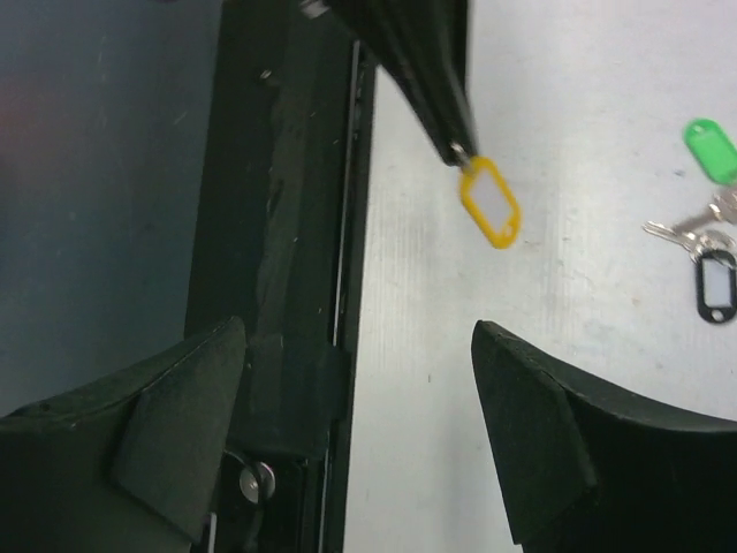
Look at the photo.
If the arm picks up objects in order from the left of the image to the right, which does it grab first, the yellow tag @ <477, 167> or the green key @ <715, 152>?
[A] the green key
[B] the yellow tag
[B]
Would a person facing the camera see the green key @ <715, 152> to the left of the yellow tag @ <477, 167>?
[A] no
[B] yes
[B]
